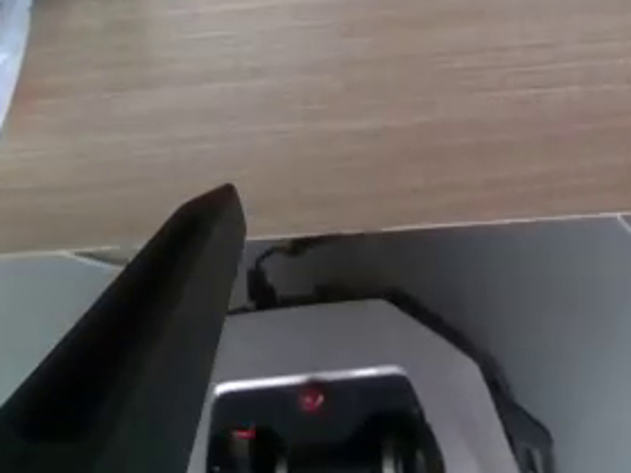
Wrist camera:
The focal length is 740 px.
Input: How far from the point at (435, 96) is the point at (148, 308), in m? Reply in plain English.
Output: The Euclidean distance from the point at (148, 308) to the point at (435, 96) measures 0.30 m.
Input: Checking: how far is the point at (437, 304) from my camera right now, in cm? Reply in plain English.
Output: The estimated depth of the point at (437, 304) from the camera is 108 cm.
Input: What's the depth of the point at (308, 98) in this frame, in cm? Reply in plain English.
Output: The point at (308, 98) is at a depth of 40 cm.
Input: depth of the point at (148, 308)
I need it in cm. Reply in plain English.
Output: The distance between the lens and the point at (148, 308) is 10 cm.
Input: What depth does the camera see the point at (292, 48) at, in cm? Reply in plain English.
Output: Measured from the camera, the point at (292, 48) is 40 cm away.
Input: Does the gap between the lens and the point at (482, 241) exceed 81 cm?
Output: Yep
